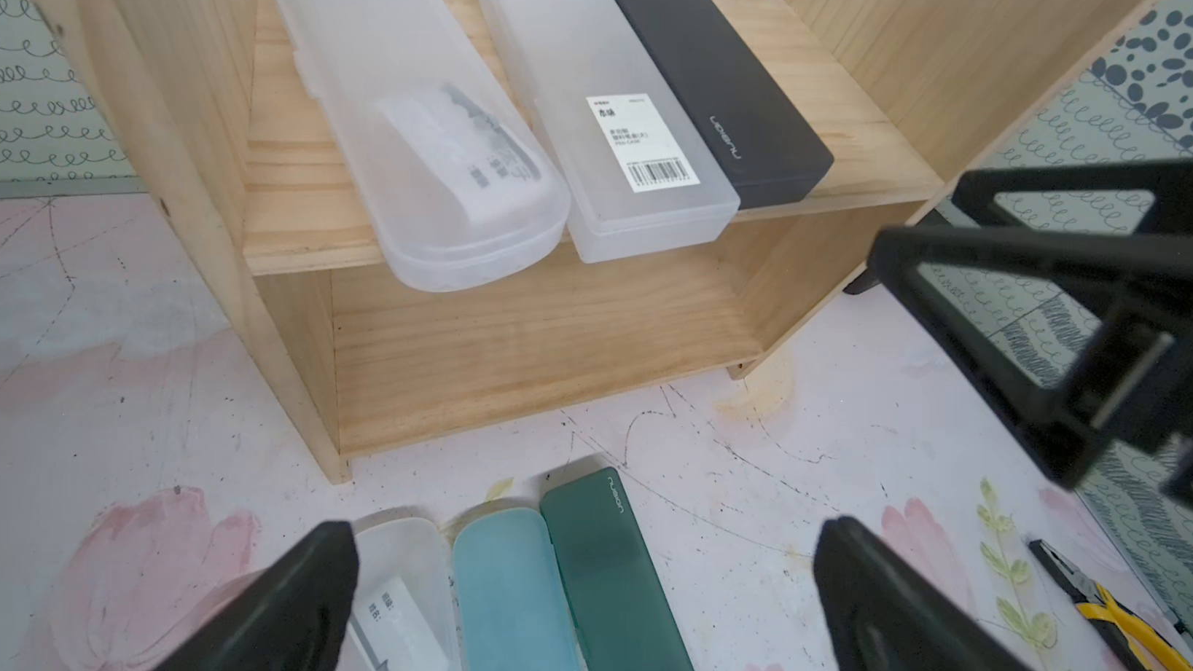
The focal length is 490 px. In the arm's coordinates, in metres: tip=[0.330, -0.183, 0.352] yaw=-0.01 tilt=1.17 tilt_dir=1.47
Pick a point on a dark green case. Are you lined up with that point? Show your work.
Dark green case: at (627, 629)
Going straight down, the gripper lands at: (487, 659)
Gap right in the picture ≈ 0.098 m
Gap up in the picture ≈ 0.017 m
Picture right, in the arm's axes = (cos(yaw), sin(yaw)) = (cos(-0.01), sin(-0.01)) = (1.000, -0.010)
Picture up, in the arm's axes = (-sin(yaw), cos(yaw)) = (0.010, 1.000)
Move = gap right * picture right + gap up * picture up = 0.098 * (1.000, -0.010) + 0.017 * (0.010, 1.000) = (0.098, 0.016) m
Target = tip + move = (0.330, -0.183) + (0.098, 0.016) = (0.428, -0.167) m
Distance to move = sqrt(0.098^2 + 0.016^2) = 0.099 m
Lined up (within 0.02 m)? 0.099 >= 0.02, so no
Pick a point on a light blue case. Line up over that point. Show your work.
Light blue case: at (515, 619)
Going straight down, the gripper lands at: (487, 659)
Gap right in the picture ≈ 0.017 m
Gap up in the picture ≈ 0.021 m
Picture right, in the arm's axes = (cos(yaw), sin(yaw)) = (cos(-0.01), sin(-0.01)) = (1.000, -0.010)
Picture up, in the arm's axes = (-sin(yaw), cos(yaw)) = (0.010, 1.000)
Move = gap right * picture right + gap up * picture up = 0.017 * (1.000, -0.010) + 0.021 * (0.010, 1.000) = (0.017, 0.021) m
Target = tip + move = (0.330, -0.183) + (0.017, 0.021) = (0.347, -0.162) m
Distance to move = sqrt(0.017^2 + 0.021^2) = 0.027 m
Lined up to begin with (within 0.02 m)? 0.027 >= 0.02, so no
